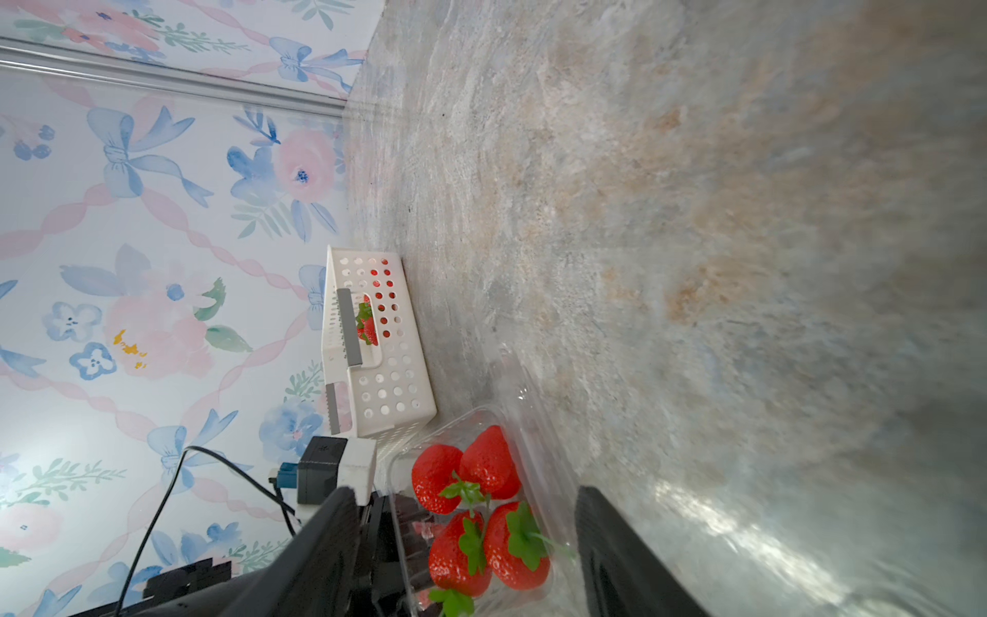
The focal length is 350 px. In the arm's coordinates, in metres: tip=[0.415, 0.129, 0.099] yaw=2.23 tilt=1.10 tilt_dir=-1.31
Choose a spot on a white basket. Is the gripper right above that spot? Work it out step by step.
White basket: at (392, 401)
Going straight down, the gripper lands at: (674, 432)
Gap right in the image: about -0.249 m
Gap up in the image: about -0.062 m, after correcting for the viewing angle (in raw pixels, the point is above the landing spot)
Image right, in the arm's axes = (cos(yaw), sin(yaw)) = (cos(2.23), sin(2.23)) = (-0.612, 0.790)
Image up, in the arm's axes = (-sin(yaw), cos(yaw)) = (-0.790, -0.612)
Move = gap right * image right + gap up * image up = -0.249 * (-0.612, 0.790) + (-0.062) * (-0.790, -0.612) = (0.201, -0.159) m
Goal = tip + move = (0.415, 0.129) + (0.201, -0.159) = (0.616, -0.030) m
Distance to move = sqrt(0.201^2 + (-0.159)^2) = 0.256 m
Lined up (within 0.02 m)? 0.256 >= 0.02, so no
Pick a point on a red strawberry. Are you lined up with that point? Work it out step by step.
Red strawberry: at (488, 468)
Going straight down, the gripper lands at: (674, 432)
Gap right in the image: about -0.099 m
Gap up in the image: about -0.056 m
Image right, in the arm's axes = (cos(yaw), sin(yaw)) = (cos(2.23), sin(2.23)) = (-0.612, 0.790)
Image up, in the arm's axes = (-sin(yaw), cos(yaw)) = (-0.790, -0.612)
Move = gap right * image right + gap up * image up = -0.099 * (-0.612, 0.790) + (-0.056) * (-0.790, -0.612) = (0.105, -0.044) m
Goal = tip + move = (0.415, 0.129) + (0.105, -0.044) = (0.520, 0.085) m
Distance to move = sqrt(0.105^2 + (-0.044)^2) = 0.114 m
Lined up (within 0.02 m)? 0.114 >= 0.02, so no
